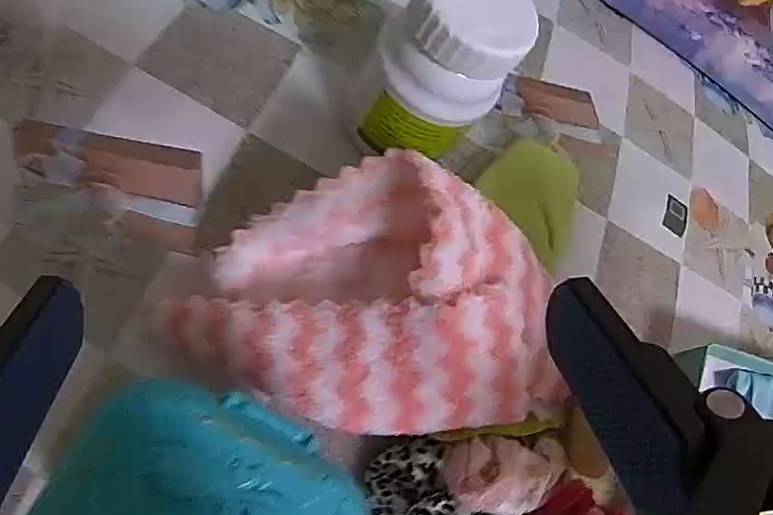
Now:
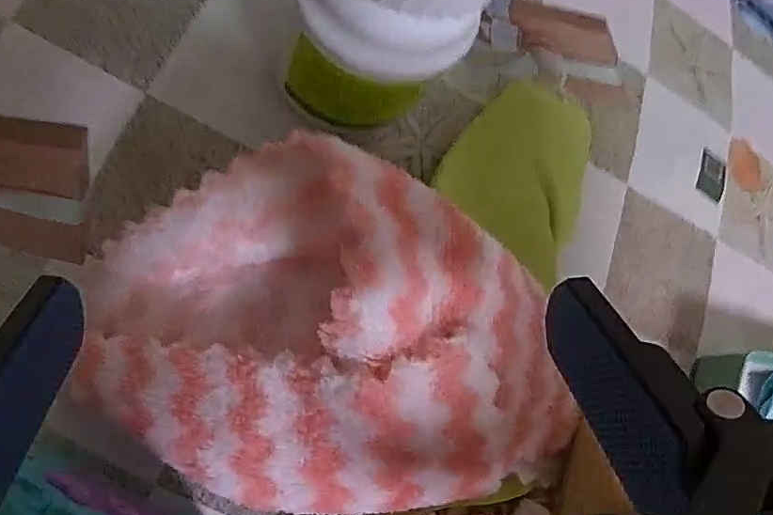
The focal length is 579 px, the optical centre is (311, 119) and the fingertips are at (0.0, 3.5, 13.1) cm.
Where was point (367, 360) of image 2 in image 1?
[442, 295]
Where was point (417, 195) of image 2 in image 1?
[469, 194]
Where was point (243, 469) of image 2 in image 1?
[343, 393]
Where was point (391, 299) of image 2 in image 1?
[458, 253]
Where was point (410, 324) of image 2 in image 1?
[469, 273]
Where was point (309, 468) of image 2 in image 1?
[396, 386]
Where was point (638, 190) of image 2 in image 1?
[616, 223]
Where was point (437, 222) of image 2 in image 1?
[483, 212]
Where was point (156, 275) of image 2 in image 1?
[274, 255]
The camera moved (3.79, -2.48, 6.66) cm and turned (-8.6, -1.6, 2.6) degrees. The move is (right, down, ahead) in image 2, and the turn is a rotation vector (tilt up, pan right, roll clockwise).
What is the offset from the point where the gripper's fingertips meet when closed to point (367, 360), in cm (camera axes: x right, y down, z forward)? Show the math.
In image 1: (442, 295)
Lens distortion: significant, but it mostly cancels in the depth
Without the rotation = (442, 295) rotated by (8.6, 1.6, -2.6) degrees = (460, 198)
Disparity in y = 198 - 360 = -162 px
Pixels from centre = 198 - 119 = 79 px
Depth = (focal length * move down - pixels from centre * move ahead) / disparity = (579 * (-2.48) - 79 * 6.66) / (-162) = (-1435.92 - 526.14) / (-162) = -1962.06 / (-162) = 12.1 cm
Right of the camera: about 1.3 cm
Down from the camera: about 5.4 cm
From the fingertips = (right, down, depth) - fingertips = (1.3, 5.4, 12.1) - (0.0, 3.5, 13.1) = (1.3, 1.9, -1.0) cm
If I closed now, would that point be between the fingertips? maybe
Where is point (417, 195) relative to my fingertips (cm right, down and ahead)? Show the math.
In image 1: (469, 194)
Lens distortion: small
Without the rotation = (469, 194) rotated by (8.6, 1.6, -2.6) degrees = (487, 99)
Disparity in y = 99 - 195 = -96 px
Pixels from centre = 99 - 119 = -20 px
Depth = (focal length * move down - pixels from centre * move ahead) / disparity = (579 * (-2.48) - (-20) * 6.66) / (-96) = (-1435.92 - (-133.2)) / (-96) = -1302.72 / (-96) = 13.6 cm
Right of the camera = (x - centre x) * depth / focal length = (417 - 311) * 13.6 / 579 = 2.5 cm
Down from the camera = (y - centre y) * depth / focal length = (195 - 119) * 13.6 / 579 = 1.8 cm
From the fingertips = (right, down, depth) - fingertips = (2.5, 1.8, 13.6) - (0.0, 3.5, 13.1) = (2.5, -1.7, 0.5) cm
If I closed now, would that point be between the fingertips? maybe
